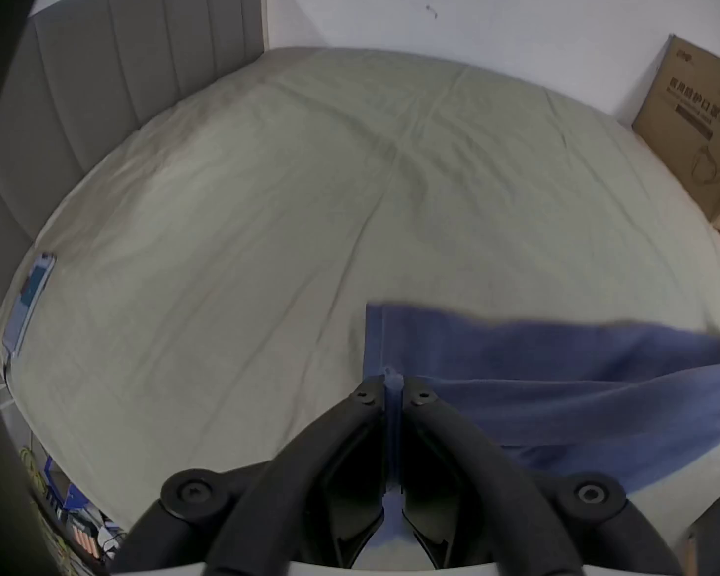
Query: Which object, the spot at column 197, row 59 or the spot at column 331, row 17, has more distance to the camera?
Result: The spot at column 331, row 17.
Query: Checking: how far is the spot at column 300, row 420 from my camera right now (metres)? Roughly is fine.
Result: 0.17 metres.
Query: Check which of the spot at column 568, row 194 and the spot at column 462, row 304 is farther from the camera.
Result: The spot at column 568, row 194.
